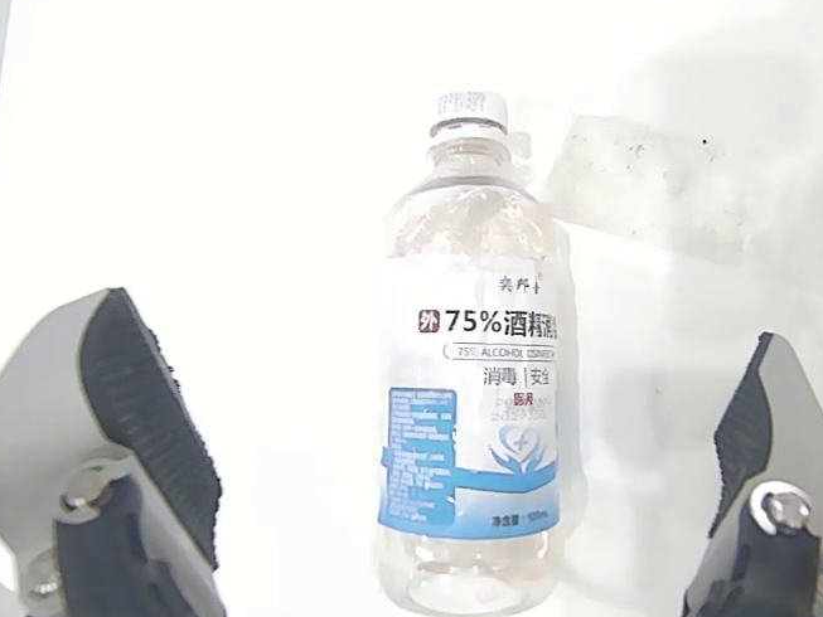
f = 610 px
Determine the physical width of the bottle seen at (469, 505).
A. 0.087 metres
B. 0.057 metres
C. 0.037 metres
B.
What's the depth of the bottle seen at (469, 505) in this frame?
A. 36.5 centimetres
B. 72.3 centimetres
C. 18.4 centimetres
C.
